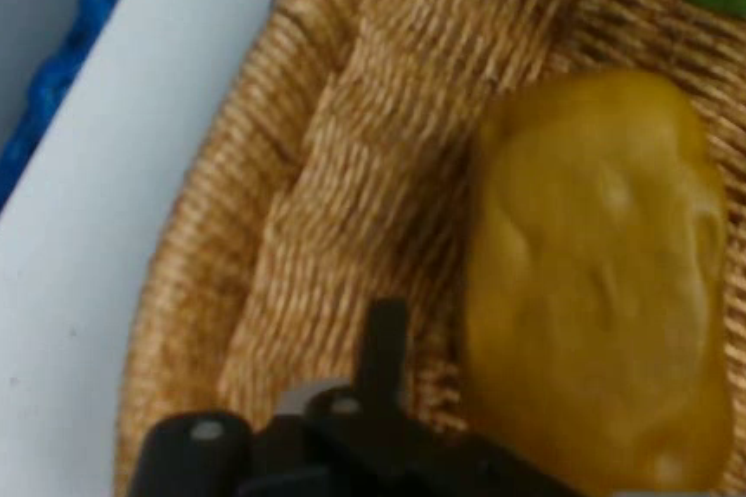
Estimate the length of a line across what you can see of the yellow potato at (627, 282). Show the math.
Real size ≈ 5.1 cm
Edge pixels: (463, 288), (725, 279)
Size in pixels = sqrt((725 - 463)^2 + (288 - 279)^2) = 262 px
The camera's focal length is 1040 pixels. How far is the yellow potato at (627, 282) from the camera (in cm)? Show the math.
Distance from the camera = focal length * real size / size in pixels = 1040 * 5.1 / 262 = 20.2 cm
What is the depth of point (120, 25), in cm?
28.7
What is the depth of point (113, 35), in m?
0.29
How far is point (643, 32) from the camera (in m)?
0.26
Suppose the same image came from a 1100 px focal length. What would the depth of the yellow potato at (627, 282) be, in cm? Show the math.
Distance from the camera = focal length * real size / size in pixels = 1100 * 5.1 / 262 = 21.4 cm
